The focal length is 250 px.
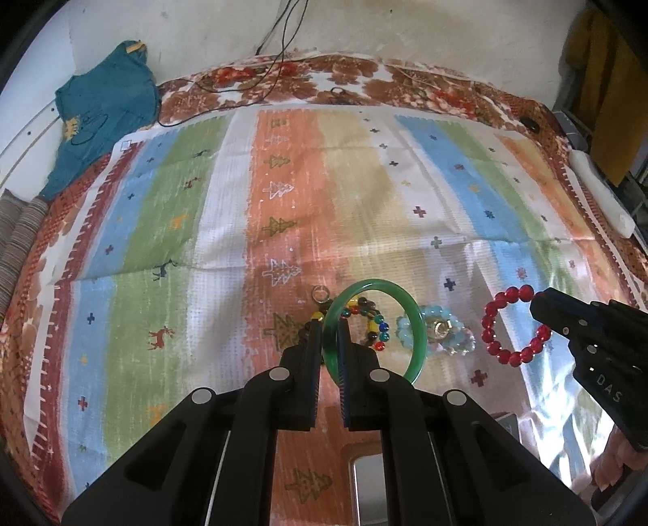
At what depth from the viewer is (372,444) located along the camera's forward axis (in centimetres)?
18.1

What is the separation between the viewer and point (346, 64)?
1.928 feet

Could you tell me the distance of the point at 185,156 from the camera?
37.1cm

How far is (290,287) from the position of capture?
259 mm

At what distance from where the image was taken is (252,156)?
36.8cm

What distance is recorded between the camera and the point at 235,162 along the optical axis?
357 millimetres

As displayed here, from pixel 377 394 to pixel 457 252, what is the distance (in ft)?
0.89

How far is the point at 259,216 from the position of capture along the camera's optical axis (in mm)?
304

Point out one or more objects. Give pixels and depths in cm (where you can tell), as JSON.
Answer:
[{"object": "teal garment", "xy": [105, 109]}, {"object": "striped cloth", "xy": [284, 223], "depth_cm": 30.2}, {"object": "green bangle", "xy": [419, 324]}]

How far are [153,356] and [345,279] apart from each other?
226mm

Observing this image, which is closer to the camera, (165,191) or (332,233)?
(332,233)

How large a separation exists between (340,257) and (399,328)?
3.98 inches

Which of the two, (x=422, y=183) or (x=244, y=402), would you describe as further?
(x=422, y=183)

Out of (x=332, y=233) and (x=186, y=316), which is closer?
(x=186, y=316)

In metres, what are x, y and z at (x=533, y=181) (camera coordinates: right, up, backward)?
(0.512, 0.215, -0.437)

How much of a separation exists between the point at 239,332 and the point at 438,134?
555 millimetres

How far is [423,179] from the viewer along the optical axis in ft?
1.20

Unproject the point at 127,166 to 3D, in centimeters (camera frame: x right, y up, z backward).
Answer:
(-43.3, 21.8, -37.3)
